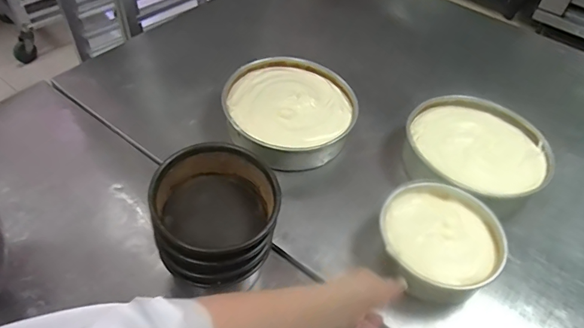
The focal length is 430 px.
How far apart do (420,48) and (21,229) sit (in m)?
1.087

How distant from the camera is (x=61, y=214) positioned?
74.2 centimetres

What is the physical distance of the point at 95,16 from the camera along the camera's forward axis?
1.568 meters

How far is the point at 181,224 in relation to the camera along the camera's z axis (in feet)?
1.961

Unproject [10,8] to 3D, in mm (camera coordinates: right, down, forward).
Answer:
(-1548, -857, 2362)

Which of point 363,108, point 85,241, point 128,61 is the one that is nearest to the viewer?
point 85,241

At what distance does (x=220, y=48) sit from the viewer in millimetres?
1270

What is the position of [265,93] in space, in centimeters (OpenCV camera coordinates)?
(-5.4, -14.3, 87.2)

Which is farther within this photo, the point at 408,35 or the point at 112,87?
the point at 408,35

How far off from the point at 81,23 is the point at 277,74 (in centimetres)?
101.0

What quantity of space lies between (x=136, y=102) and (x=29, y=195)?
1.200 feet

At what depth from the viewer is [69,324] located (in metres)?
0.294

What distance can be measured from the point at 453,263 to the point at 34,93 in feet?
2.938

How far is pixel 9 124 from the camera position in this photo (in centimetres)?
86.4

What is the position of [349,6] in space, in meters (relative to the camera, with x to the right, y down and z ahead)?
(0.190, -0.526, 1.432)

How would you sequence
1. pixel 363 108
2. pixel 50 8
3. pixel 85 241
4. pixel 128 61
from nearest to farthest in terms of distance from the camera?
pixel 85 241
pixel 363 108
pixel 128 61
pixel 50 8

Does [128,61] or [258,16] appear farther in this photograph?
[258,16]

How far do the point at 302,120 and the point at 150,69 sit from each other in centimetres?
45.9

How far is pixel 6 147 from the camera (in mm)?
838

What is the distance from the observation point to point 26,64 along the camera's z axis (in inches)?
86.03

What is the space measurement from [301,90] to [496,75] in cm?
75.3

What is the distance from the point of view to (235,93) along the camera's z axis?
87.0 cm

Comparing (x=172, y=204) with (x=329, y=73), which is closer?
(x=172, y=204)
